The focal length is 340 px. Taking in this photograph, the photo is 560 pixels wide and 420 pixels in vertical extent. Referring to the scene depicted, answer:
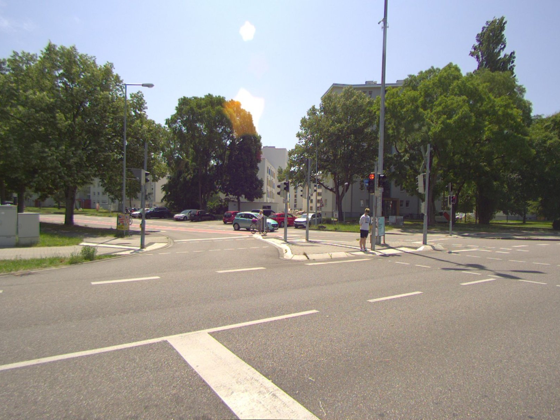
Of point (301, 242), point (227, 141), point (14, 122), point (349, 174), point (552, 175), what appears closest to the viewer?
point (301, 242)

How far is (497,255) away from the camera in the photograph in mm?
12801

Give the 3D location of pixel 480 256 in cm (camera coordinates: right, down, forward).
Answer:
(697, 156, 1240)

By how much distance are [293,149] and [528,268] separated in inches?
1589

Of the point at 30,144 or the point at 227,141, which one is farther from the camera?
the point at 227,141

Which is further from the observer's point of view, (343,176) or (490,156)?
(343,176)

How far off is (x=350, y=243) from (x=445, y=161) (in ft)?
103

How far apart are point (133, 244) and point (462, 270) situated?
1249 centimetres

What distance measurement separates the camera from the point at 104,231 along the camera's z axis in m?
19.2

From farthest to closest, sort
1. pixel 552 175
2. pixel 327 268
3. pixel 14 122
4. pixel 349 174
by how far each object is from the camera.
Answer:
pixel 349 174, pixel 552 175, pixel 14 122, pixel 327 268

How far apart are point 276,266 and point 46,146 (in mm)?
17321

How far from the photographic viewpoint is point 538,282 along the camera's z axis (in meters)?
7.73

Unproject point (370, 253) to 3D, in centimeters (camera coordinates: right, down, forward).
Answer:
(329, 154, 1276)

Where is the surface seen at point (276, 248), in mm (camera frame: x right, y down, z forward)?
(-172, 1509, 14102)

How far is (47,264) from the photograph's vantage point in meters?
8.90

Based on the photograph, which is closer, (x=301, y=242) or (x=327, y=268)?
(x=327, y=268)

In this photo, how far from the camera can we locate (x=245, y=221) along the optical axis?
2762 cm

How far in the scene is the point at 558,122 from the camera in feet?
114

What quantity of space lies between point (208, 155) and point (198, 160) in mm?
2103

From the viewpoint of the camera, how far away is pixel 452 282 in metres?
7.62

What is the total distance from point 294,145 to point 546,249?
36193 mm

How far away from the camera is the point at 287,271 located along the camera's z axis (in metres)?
8.61

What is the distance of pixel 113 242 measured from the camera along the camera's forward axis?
50.0 ft
